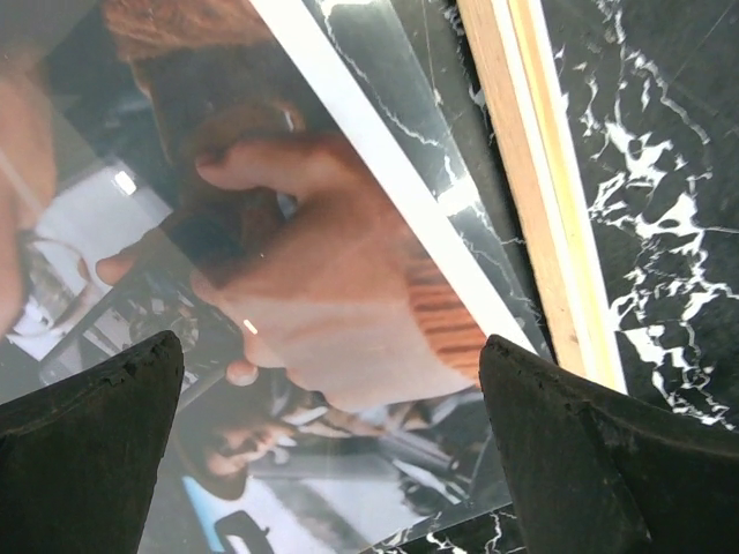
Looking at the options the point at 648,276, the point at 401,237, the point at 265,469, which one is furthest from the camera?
the point at 265,469

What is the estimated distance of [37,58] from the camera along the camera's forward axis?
0.631 feet

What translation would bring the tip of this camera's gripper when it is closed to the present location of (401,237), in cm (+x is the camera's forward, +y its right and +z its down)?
(8.6, 2.7, -3.8)

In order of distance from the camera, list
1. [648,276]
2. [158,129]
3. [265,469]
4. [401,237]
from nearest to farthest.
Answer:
[158,129] → [401,237] → [648,276] → [265,469]

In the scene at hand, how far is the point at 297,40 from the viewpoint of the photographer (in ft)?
0.65

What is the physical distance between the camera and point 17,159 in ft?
0.68

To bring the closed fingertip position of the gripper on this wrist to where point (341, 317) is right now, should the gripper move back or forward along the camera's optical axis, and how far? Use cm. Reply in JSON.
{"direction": "forward", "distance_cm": 10.1}

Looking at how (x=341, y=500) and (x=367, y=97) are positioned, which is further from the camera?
(x=341, y=500)

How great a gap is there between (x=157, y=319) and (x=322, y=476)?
13.5cm

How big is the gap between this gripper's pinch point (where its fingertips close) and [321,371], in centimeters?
11.9

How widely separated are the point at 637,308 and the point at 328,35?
202 millimetres

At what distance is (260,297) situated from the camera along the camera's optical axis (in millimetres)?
243

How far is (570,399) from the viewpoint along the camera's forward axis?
0.311 feet

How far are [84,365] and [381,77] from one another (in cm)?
20.7

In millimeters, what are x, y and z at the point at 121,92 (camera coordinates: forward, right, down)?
(200, -103, -76)

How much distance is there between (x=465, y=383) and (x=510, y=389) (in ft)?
0.49

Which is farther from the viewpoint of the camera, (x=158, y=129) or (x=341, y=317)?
(x=341, y=317)

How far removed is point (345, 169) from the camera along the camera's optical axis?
220mm

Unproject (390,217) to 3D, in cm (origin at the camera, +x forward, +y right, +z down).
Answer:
(23.1, 0.9, -2.7)

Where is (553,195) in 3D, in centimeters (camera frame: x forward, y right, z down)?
(23.3, 8.4, -3.7)

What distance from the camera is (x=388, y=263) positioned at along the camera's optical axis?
0.24 meters

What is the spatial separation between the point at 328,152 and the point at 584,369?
0.561 ft

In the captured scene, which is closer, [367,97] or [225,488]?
[367,97]

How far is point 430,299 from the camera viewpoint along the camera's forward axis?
0.25 meters

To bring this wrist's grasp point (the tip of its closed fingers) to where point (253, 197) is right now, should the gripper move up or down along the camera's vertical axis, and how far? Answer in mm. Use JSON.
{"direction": "up", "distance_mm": 55}

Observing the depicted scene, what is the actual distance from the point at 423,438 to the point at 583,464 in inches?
8.05

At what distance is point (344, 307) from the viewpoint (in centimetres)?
24.8
